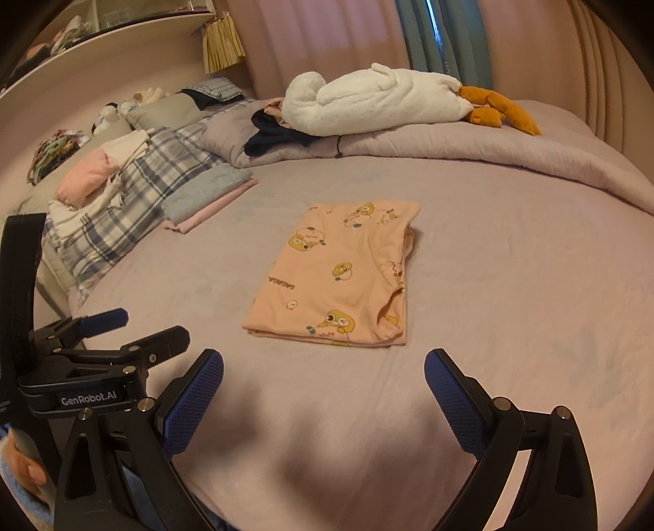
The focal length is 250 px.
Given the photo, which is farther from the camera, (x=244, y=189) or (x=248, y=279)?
(x=244, y=189)

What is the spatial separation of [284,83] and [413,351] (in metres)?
1.618

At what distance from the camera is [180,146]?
2.401 feet

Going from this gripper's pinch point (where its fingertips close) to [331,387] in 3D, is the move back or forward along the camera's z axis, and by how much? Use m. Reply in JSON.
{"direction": "forward", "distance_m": 0.074}

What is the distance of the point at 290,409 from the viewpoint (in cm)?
19.4

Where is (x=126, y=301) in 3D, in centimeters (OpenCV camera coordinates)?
(-41.1, 4.4, 39.8)

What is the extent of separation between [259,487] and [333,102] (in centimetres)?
71.5

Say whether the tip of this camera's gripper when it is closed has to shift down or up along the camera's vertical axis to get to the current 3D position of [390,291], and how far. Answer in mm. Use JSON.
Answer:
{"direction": "up", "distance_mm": 26}

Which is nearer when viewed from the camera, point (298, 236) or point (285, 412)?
point (285, 412)

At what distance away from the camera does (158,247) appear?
53.5 centimetres

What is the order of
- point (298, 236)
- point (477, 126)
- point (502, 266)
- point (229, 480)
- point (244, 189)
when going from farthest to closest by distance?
point (244, 189)
point (477, 126)
point (298, 236)
point (502, 266)
point (229, 480)

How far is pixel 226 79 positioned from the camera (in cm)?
109.3

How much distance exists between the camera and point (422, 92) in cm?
47.9

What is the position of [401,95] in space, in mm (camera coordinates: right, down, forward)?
(186, -453, 475)

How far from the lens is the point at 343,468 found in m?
0.149

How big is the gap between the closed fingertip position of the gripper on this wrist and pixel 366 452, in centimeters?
10.1

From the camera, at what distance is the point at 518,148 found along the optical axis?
381mm

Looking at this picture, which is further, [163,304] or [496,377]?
[163,304]

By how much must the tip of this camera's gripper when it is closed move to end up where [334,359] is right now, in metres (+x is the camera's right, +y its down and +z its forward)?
(0.007, 0.037, 0.094)

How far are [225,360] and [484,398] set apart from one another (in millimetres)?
250

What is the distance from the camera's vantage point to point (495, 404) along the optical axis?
0.206 ft

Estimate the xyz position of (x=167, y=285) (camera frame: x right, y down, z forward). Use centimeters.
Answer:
(-28.9, 1.0, 39.4)

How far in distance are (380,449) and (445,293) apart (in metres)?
0.169

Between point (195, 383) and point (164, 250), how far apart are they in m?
0.554

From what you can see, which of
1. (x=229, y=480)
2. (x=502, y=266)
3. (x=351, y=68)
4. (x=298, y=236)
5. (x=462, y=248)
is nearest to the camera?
(x=229, y=480)

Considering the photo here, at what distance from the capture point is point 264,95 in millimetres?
1263

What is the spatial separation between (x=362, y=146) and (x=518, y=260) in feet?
1.644
